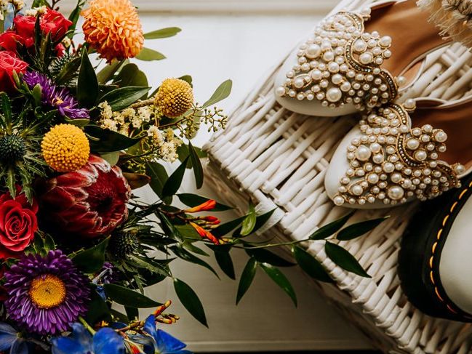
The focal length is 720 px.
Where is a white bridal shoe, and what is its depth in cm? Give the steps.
Location: (402, 153)
Endpoints: (326, 188), (470, 123)
Size in the image = √((470 - 326)² + (188 - 123)²) = 158 px
Real size ≈ 14.9 cm
Depth = focal length · real size / size in the image = 720 · 14.9 / 158 = 67.9 cm
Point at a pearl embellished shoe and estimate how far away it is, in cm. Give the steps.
Location: (358, 60)
Endpoints: (278, 99), (432, 24)
Size in the image = √((432 - 278)² + (99 - 24)²) = 171 px
Real size ≈ 16.3 cm
Depth = focal length · real size / size in the image = 720 · 16.3 / 171 = 68.6 cm
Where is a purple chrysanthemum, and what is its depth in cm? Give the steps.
Location: (46, 293)
Endpoints: (4, 286), (88, 299)
Size in the image = √((88 - 4)² + (299 - 286)²) = 85 px
Real size ≈ 6.3 cm
Depth = focal length · real size / size in the image = 720 · 6.3 / 85 = 53.4 cm
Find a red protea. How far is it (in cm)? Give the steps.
Location: (87, 199)
Endpoints: (41, 212), (129, 187)
Size in the image = √((129 - 41)² + (212 - 187)²) = 91 px
Real size ≈ 6.9 cm
Depth = focal length · real size / size in the image = 720 · 6.9 / 91 = 54.6 cm
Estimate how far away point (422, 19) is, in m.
0.70
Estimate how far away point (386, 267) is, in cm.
70.1
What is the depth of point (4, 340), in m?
0.55
